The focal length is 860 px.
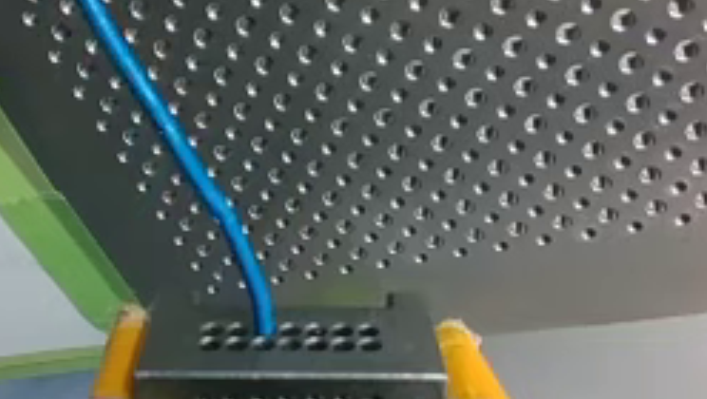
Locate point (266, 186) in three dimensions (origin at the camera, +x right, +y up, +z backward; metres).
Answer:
(-0.042, 0.006, -0.412)

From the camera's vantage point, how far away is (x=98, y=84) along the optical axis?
0.374 meters

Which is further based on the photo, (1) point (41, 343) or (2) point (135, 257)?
(1) point (41, 343)

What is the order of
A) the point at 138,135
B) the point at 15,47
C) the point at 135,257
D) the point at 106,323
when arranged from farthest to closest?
1. the point at 106,323
2. the point at 135,257
3. the point at 138,135
4. the point at 15,47

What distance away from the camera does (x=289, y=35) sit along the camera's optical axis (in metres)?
0.345

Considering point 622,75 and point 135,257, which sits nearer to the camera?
point 622,75

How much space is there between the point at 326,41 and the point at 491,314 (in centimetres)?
18.7

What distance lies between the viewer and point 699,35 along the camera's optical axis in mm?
334

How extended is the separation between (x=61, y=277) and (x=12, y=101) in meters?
0.124

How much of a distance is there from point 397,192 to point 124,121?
0.131 m

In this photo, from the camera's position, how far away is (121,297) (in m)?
0.481

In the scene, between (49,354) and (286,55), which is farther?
(49,354)

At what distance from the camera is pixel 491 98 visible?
363 millimetres

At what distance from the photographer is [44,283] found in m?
0.480

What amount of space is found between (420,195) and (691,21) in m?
0.134

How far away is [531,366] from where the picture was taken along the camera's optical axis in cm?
71.3

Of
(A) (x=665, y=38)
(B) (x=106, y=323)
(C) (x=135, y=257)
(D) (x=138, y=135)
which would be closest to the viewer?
(A) (x=665, y=38)

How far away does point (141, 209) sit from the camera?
43.0 cm

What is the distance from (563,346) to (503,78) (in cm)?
41.0

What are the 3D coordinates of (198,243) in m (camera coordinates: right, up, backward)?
(-0.081, -0.023, -0.444)

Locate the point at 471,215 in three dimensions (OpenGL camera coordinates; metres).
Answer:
(0.055, -0.007, -0.409)

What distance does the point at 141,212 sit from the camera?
1.418 ft

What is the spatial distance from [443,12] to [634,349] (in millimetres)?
453
